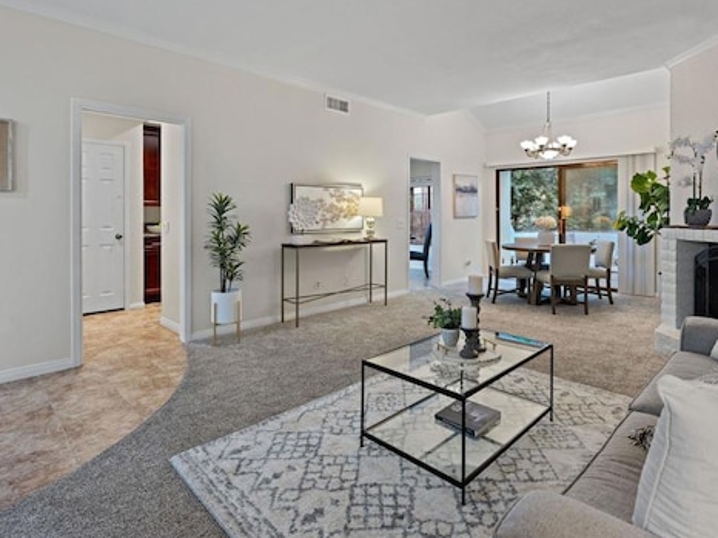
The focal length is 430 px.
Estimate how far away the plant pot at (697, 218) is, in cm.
364.2
